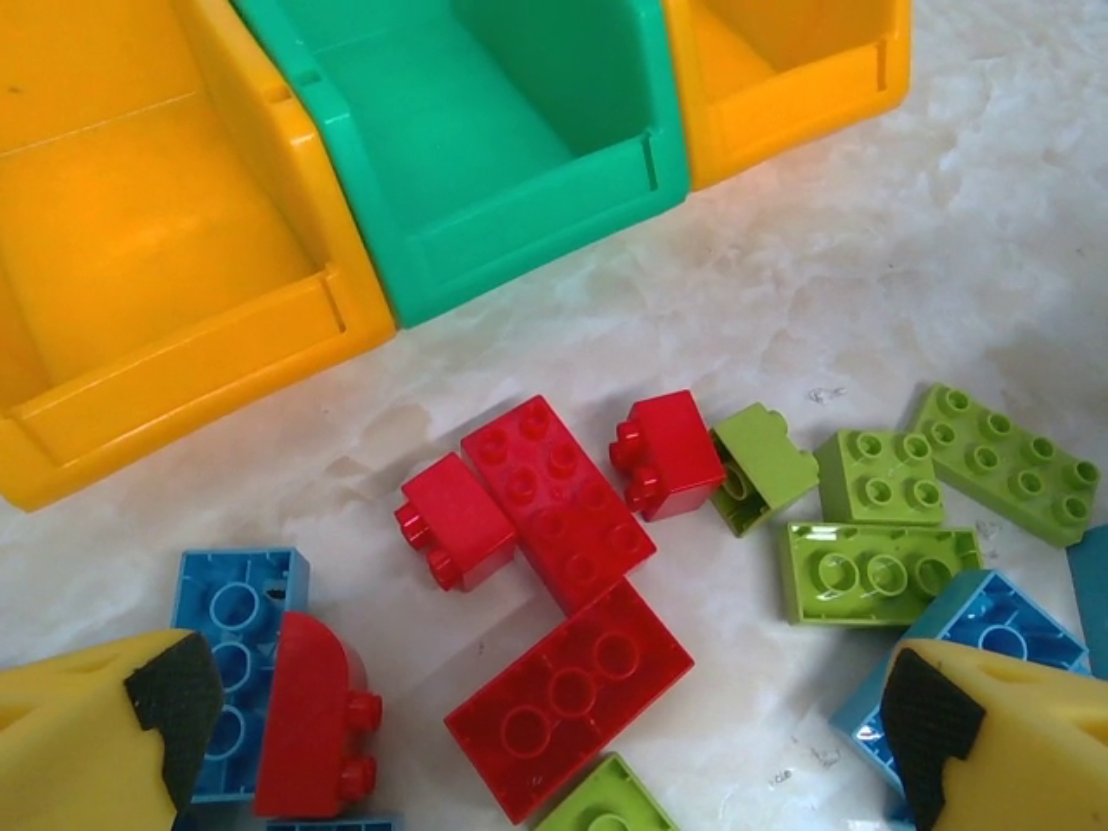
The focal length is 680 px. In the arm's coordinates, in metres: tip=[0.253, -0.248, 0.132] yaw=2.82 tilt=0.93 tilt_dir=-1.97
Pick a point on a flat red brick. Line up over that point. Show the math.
Flat red brick: pixel (572, 693)
Going straight down, the gripper lands at: (508, 718)
Gap right in the image ≈ 0.018 m
Gap up in the image ≈ 0.007 m
Image right, in the arm's axes = (cos(yaw), sin(yaw)) = (cos(2.82), sin(2.82)) = (-0.949, 0.316)
Image up, in the arm's axes = (-sin(yaw), cos(yaw)) = (-0.316, -0.949)
Move = gap right × image right + gap up × image up = 0.018 × (-0.949, 0.316) + 0.007 × (-0.316, -0.949) = (-0.019, -0.001) m
Goal = tip + move = (0.253, -0.248) + (-0.019, -0.001) = (0.234, -0.249) m
Length of the move = √((-0.019)² + (-0.001)²) = 0.019 m
Already lined up (within 0.02 m)? 0.019 < 0.02, so yes
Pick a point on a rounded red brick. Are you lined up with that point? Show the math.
Rounded red brick: pixel (312, 710)
Going straight down, the gripper lands at: (508, 718)
Gap right in the image ≈ -0.050 m
Gap up in the image ≈ 0.000 m
Image right, in the arm's axes = (cos(yaw), sin(yaw)) = (cos(2.82), sin(2.82)) = (-0.949, 0.316)
Image up, in the arm's axes = (-sin(yaw), cos(yaw)) = (-0.316, -0.949)
Move = gap right × image right + gap up × image up = -0.050 × (-0.949, 0.316) + 0.000 × (-0.316, -0.949) = (0.047, -0.016) m
Goal = tip + move = (0.253, -0.248) + (0.047, -0.016) = (0.300, -0.264) m
Length of the move = √(0.047² + (-0.016)²) = 0.050 m
Lined up (within 0.02 m)? 0.050 ≥ 0.02, so no
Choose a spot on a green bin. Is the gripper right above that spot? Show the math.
Green bin: pixel (468, 139)
Going straight down, the gripper lands at: (508, 718)
Gap right in the image ≈ -0.024 m
Gap up in the image ≈ 0.230 m
Image right, in the arm's axes = (cos(yaw), sin(yaw)) = (cos(2.82), sin(2.82)) = (-0.949, 0.316)
Image up, in the arm's axes = (-sin(yaw), cos(yaw)) = (-0.316, -0.949)
Move = gap right × image right + gap up × image up = -0.024 × (-0.949, 0.316) + 0.230 × (-0.316, -0.949) = (-0.050, -0.226) m
Goal = tip + move = (0.253, -0.248) + (-0.050, -0.226) = (0.203, -0.474) m
Length of the move = √((-0.050)² + (-0.226)²) = 0.231 m
Lined up (within 0.02 m)? 0.231 ≥ 0.02, so no
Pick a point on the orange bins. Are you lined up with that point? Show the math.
Orange bins: pixel (156, 243)
Going straight down, the gripper lands at: (508, 718)
Gap right in the image ≈ -0.140 m
Gap up in the image ≈ 0.166 m
Image right, in the arm's axes = (cos(yaw), sin(yaw)) = (cos(2.82), sin(2.82)) = (-0.949, 0.316)
Image up, in the arm's axes = (-sin(yaw), cos(yaw)) = (-0.316, -0.949)
Move = gap right × image right + gap up × image up = -0.140 × (-0.949, 0.316) + 0.166 × (-0.316, -0.949) = (0.080, -0.202) m
Goal = tip + move = (0.253, -0.248) + (0.080, -0.202) = (0.333, -0.450) m
Length of the move = √(0.080² + (-0.202)²) = 0.217 m
Lined up (within 0.02 m)? 0.217 ≥ 0.02, so no
